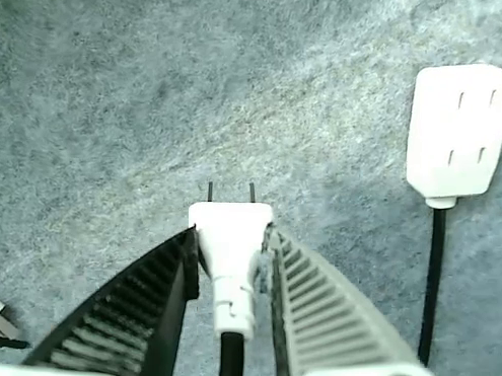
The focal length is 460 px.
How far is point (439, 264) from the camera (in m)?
0.207
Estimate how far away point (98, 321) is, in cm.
9.1
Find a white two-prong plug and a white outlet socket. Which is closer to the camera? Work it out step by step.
White two-prong plug: at (229, 256), depth: about 12.6 cm
White outlet socket: at (460, 131), depth: about 17.2 cm
Comparison: 12.6 < 17.2
Closer: white two-prong plug
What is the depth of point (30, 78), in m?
0.203
